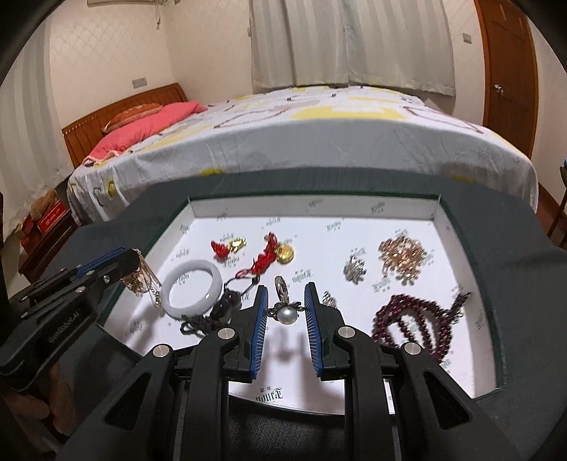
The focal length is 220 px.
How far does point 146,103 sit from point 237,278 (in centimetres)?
201.3

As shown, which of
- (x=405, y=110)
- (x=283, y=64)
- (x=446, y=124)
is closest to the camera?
(x=446, y=124)

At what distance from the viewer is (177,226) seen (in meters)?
0.263

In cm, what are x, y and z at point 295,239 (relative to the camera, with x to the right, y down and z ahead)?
(0.9, 0.1, 23.4)

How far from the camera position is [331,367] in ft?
0.208

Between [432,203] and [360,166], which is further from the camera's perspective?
[360,166]

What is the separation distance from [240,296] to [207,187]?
303 mm

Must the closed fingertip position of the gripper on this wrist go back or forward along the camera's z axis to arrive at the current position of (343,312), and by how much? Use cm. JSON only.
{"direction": "forward", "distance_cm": 3.2}

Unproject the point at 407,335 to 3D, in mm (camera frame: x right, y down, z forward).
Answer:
(91, 73, 133)

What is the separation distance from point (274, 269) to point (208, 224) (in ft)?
0.424

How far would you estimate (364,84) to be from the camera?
4.179 feet

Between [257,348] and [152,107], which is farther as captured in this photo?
[152,107]

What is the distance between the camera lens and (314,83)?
1374 millimetres

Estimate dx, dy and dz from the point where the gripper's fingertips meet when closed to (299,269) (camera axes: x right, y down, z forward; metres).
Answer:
(0.011, -0.007, 0.073)

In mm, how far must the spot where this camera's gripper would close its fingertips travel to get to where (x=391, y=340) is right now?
85

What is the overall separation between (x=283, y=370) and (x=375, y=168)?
0.377m

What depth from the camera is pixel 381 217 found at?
235 mm

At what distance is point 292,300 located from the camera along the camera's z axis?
178 mm

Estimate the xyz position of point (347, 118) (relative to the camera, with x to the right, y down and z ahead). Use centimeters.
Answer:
(11.8, -23.1, 36.4)

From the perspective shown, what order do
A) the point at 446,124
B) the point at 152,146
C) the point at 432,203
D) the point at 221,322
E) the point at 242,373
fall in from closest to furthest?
1. the point at 242,373
2. the point at 221,322
3. the point at 432,203
4. the point at 446,124
5. the point at 152,146

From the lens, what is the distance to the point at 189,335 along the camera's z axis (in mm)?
162

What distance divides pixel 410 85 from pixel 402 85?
0.204ft

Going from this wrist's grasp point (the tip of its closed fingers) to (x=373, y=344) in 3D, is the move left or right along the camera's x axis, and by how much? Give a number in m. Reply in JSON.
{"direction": "right", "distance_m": 0.031}

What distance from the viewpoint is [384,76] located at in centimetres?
116.1

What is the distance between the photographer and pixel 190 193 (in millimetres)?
405

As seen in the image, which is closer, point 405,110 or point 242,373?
point 242,373

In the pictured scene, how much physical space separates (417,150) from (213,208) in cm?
37.8
